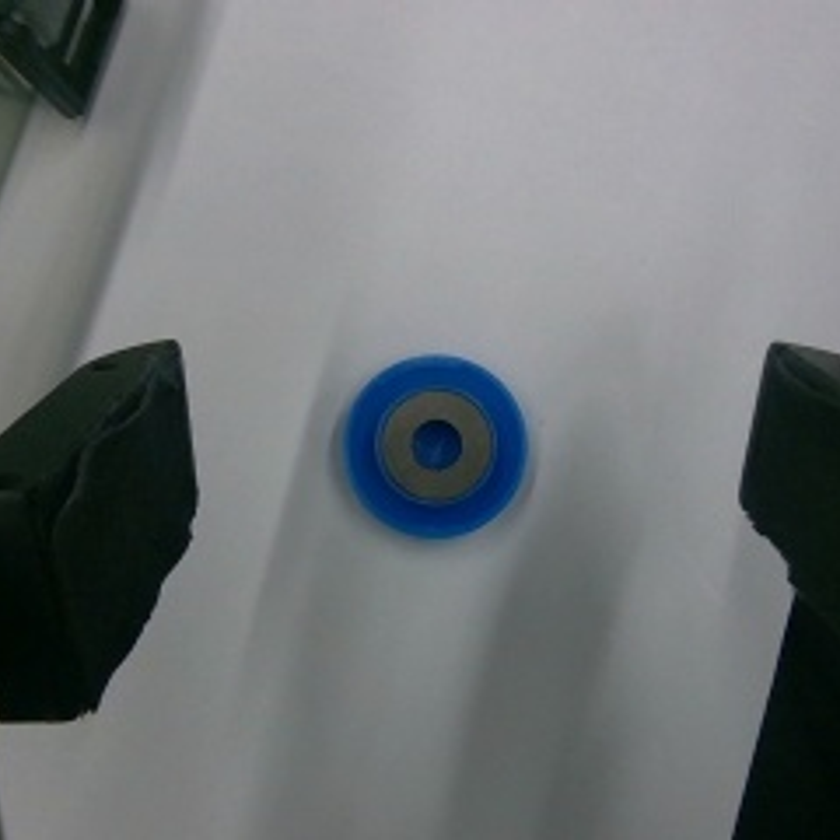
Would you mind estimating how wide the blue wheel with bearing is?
0.030 m

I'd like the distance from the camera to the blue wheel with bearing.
0.125 m

